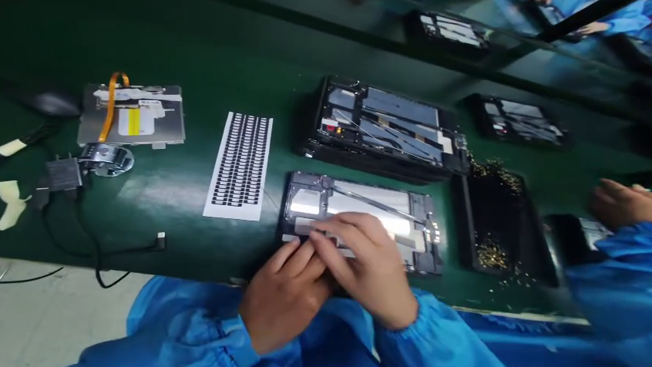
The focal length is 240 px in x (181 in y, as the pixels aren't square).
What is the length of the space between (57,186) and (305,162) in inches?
12.76

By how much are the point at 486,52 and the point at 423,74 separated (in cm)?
28.3

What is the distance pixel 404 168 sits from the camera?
413 mm

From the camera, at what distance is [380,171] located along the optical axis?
1.399ft

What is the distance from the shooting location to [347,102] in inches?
14.32

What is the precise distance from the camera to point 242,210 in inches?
12.75

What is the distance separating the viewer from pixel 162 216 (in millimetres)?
279

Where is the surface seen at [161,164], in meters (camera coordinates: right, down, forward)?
(-0.223, -0.030, 0.292)

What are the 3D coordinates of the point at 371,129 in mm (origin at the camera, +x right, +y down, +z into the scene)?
(63, -104, 363)

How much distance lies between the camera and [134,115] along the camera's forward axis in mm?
278

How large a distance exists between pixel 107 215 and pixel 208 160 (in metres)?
0.15

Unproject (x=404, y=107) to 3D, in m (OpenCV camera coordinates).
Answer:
(0.124, -0.164, 0.415)

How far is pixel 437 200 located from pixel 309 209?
26.2cm

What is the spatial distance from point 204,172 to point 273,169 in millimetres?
103

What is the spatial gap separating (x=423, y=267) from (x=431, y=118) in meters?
0.29

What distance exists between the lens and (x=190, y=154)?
0.31 metres

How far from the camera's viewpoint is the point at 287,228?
1.134 feet

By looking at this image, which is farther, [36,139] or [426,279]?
[426,279]

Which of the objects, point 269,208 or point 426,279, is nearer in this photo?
point 269,208

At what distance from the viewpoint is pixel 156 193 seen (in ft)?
0.92
